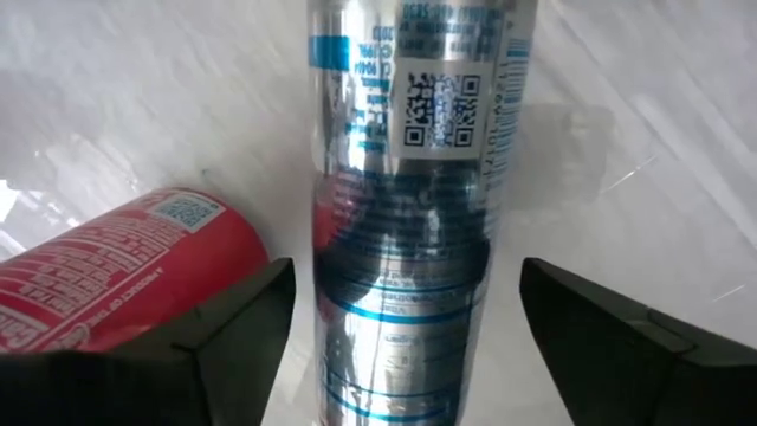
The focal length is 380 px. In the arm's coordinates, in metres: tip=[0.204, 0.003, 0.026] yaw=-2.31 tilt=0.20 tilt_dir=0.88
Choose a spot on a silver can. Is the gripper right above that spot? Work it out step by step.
Silver can: at (402, 225)
Going straight down, the gripper lands at: (412, 277)
Offset right in the image ~ 0.000 m
Offset up in the image ~ 0.023 m
Image right, in the arm's axes = (cos(yaw), sin(yaw)) = (cos(-2.31), sin(-2.31)) = (-0.674, -0.739)
Image up, in the arm's axes = (-sin(yaw), cos(yaw)) = (0.739, -0.674)
Move = offset right * image right + offset up * image up = 0.000 * (-0.674, -0.739) + 0.023 * (0.739, -0.674) = (0.017, -0.016) m
Target = tip + move = (0.204, 0.003) + (0.017, -0.016) = (0.221, -0.013) m
Length of the move = sqrt(0.017**2 + (-0.016)**2) = 0.023 m
Lined up (within 0.02 m)? 0.023 >= 0.02, so no
